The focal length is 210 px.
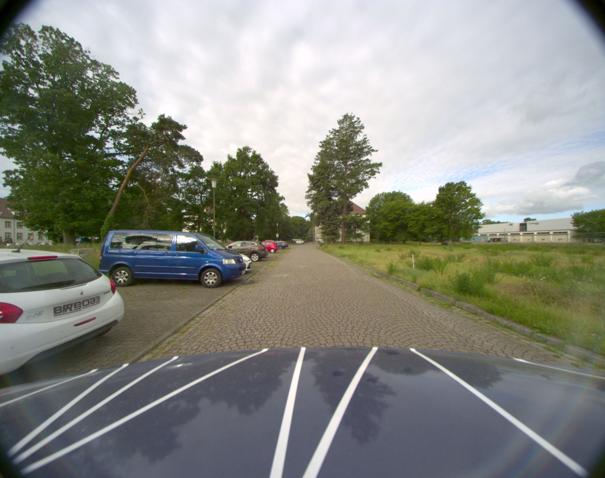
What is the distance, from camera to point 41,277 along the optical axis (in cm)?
279

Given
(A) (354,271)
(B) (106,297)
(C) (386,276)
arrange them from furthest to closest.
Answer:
(A) (354,271) > (C) (386,276) > (B) (106,297)

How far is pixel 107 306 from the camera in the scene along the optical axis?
333 centimetres

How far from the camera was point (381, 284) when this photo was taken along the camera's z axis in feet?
27.1

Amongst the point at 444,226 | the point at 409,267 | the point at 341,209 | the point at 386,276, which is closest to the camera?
the point at 386,276

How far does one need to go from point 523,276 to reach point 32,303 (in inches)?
495

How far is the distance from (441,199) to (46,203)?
55.8m

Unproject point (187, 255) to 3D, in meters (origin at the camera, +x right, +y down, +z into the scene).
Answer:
(-4.41, 0.53, 8.09)

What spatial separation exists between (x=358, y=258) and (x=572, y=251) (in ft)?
70.1

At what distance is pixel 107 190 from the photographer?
29.5 meters

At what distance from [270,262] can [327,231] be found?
33.4 meters

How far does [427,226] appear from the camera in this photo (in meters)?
40.6

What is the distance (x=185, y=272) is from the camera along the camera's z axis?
7.03 metres

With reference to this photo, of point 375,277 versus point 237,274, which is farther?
point 375,277

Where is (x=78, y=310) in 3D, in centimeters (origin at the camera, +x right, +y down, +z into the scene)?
(-297, 90, 279)

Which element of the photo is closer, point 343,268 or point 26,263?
point 26,263

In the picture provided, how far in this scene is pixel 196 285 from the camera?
815 cm

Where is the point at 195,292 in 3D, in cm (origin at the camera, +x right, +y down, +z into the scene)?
(-369, 174, 721)

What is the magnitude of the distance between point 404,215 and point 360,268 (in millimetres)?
41409

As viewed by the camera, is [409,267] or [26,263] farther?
[409,267]

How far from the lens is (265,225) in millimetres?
56044

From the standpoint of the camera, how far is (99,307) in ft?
10.4

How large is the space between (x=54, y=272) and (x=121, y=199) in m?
36.2
